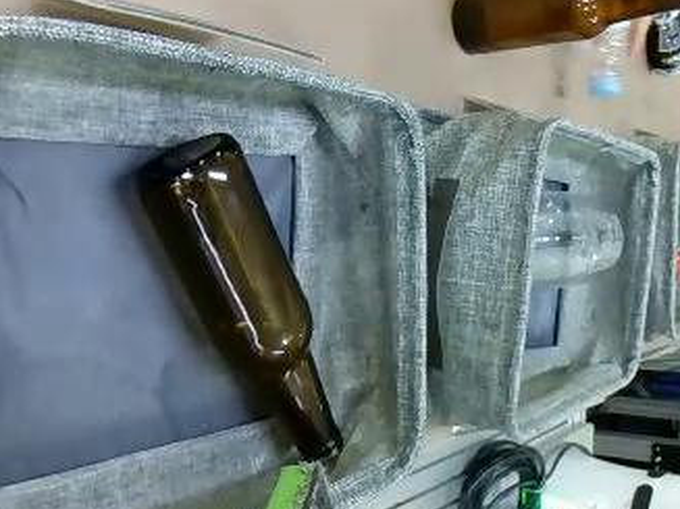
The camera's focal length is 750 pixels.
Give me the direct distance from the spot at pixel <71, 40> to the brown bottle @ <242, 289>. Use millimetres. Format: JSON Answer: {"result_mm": 160}
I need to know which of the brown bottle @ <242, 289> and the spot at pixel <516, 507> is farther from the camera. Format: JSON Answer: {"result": "spot at pixel <516, 507>"}
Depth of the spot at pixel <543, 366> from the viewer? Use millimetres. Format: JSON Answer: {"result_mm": 665}
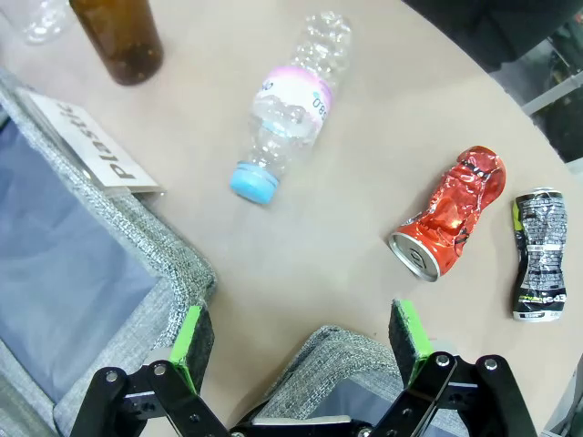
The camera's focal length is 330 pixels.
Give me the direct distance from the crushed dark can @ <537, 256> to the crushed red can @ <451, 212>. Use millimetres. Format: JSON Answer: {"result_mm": 120}
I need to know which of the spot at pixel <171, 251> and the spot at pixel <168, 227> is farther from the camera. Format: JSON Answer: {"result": "spot at pixel <168, 227>"}
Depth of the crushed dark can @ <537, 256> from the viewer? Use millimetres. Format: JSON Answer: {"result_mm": 256}
